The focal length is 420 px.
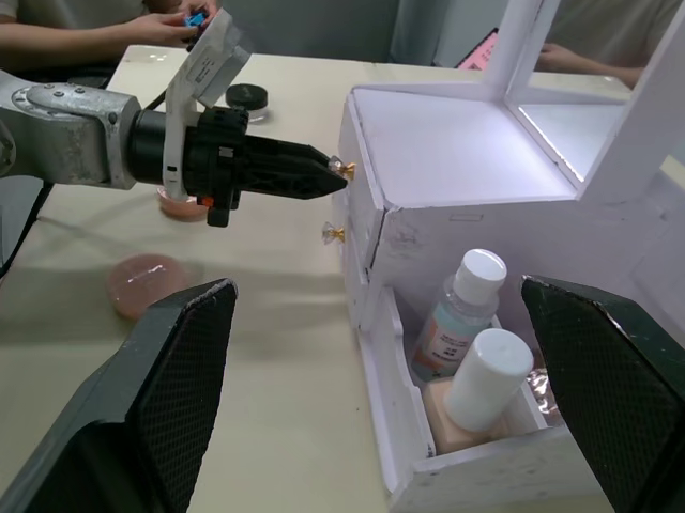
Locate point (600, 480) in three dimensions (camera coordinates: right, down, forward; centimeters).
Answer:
(4.6, 4.1, 7.3)

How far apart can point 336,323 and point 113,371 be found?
9.97 inches

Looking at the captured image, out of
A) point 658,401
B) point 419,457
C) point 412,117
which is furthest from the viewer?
point 412,117

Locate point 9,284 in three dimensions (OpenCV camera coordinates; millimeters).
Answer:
(-245, 24, 302)

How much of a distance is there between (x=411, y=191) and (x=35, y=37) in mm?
909

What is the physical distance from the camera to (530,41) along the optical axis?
32.0cm

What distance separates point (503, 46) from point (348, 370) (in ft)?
0.902

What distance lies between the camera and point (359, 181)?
0.907ft

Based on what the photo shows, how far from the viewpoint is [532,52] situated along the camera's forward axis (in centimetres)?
32.9

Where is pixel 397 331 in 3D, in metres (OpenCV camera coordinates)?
(0.030, 0.044, 0.231)

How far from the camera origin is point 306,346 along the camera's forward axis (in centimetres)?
29.3

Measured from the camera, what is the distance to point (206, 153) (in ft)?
0.830

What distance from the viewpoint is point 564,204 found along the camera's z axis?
0.766 ft

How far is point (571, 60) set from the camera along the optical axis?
0.956 meters

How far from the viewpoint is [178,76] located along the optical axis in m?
0.226

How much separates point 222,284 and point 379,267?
16.2 centimetres

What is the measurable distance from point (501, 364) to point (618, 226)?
152mm

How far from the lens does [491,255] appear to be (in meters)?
0.210

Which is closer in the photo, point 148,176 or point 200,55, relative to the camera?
point 200,55

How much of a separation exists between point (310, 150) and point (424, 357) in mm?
152

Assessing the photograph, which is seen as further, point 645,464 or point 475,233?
point 475,233

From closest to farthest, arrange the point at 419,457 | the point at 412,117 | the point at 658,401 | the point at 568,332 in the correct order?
the point at 658,401 → the point at 568,332 → the point at 419,457 → the point at 412,117

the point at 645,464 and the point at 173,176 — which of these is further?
the point at 173,176
